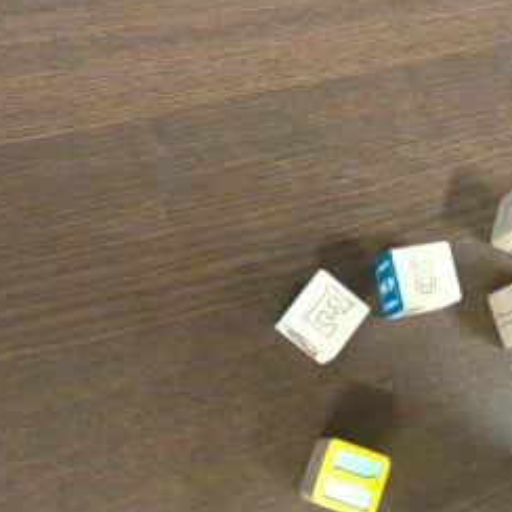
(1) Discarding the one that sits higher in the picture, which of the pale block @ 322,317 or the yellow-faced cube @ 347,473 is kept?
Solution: the yellow-faced cube
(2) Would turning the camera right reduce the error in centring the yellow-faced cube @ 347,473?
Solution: yes
